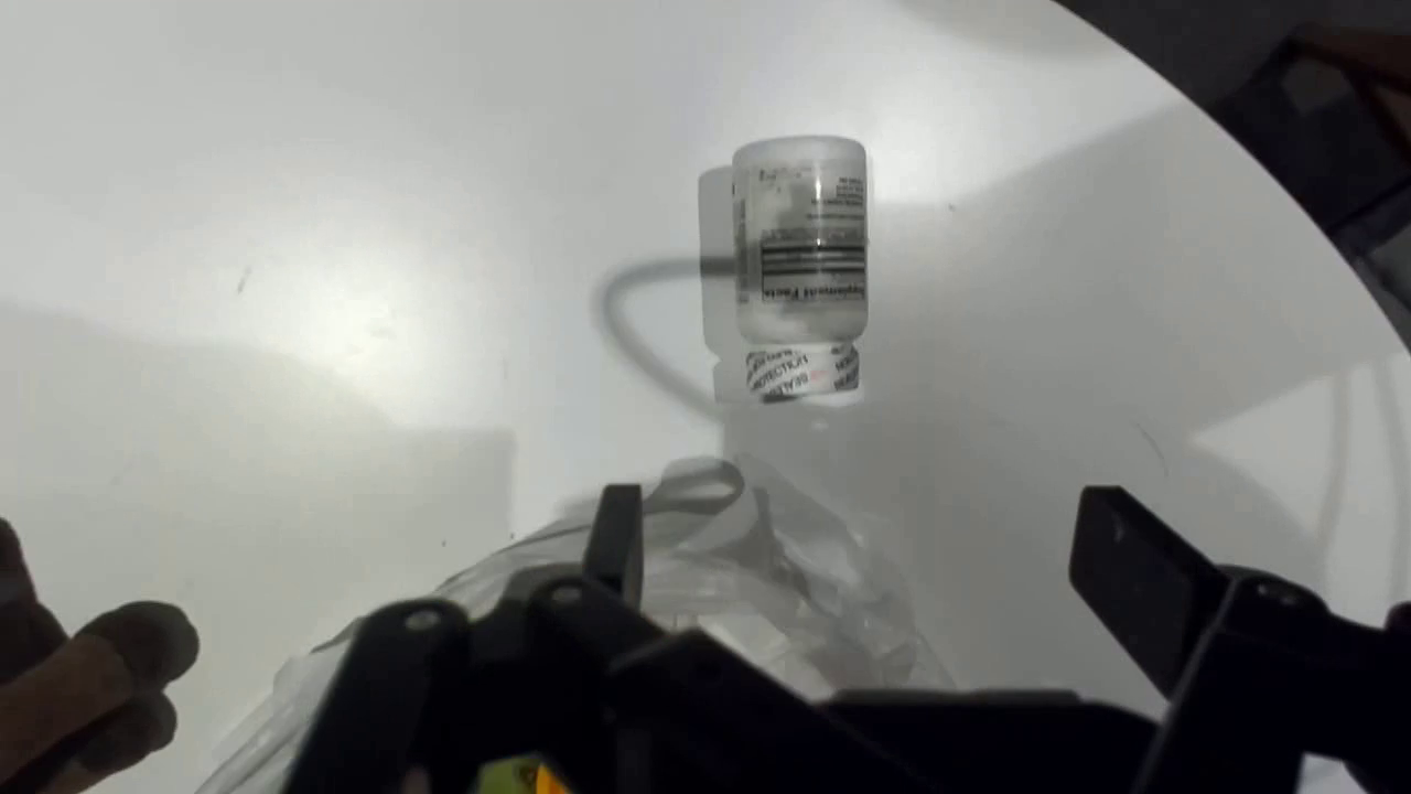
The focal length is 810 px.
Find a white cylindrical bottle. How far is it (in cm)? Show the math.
Pixel: (800, 174)
Opposite edges: (798, 137), (806, 393)
Apparent size = √((806 - 798)² + (393 - 137)²) = 256 px
Real size ≈ 8.6 cm
Distance = focal length · real size / apparent size = 810 · 8.6 / 256 = 27.2 cm
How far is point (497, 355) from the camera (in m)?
0.305
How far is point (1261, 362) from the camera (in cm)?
33.9
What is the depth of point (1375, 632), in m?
0.113
